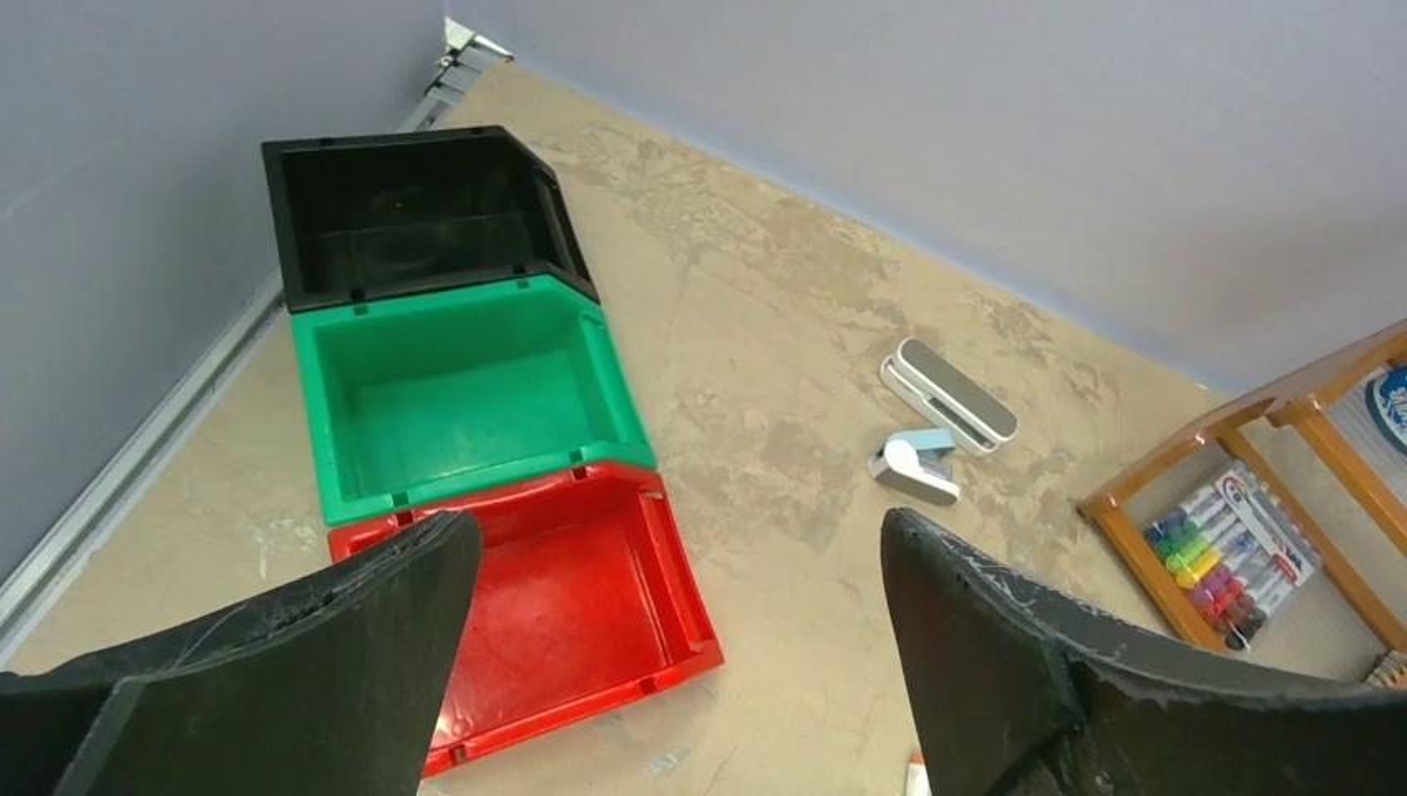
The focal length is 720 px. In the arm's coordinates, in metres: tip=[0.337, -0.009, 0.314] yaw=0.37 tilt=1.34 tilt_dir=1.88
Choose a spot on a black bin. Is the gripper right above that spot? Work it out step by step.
Black bin: at (412, 211)
Spot straight below the gripper: (558, 692)
Gap right in the picture ≈ -0.138 m
Gap up in the picture ≈ 0.309 m
Picture right, in the arm's axes = (cos(yaw), sin(yaw)) = (cos(0.37), sin(0.37)) = (0.932, 0.362)
Picture up, in the arm's axes = (-sin(yaw), cos(yaw)) = (-0.362, 0.932)
Move = gap right × picture right + gap up × picture up = -0.138 × (0.932, 0.362) + 0.309 × (-0.362, 0.932) = (-0.240, 0.238) m
Goal = tip + move = (0.337, -0.009) + (-0.240, 0.238) = (0.097, 0.229) m
Length of the move = √((-0.240)² + 0.238²) = 0.338 m
Lined up (within 0.02 m)? 0.338 ≥ 0.02, so no
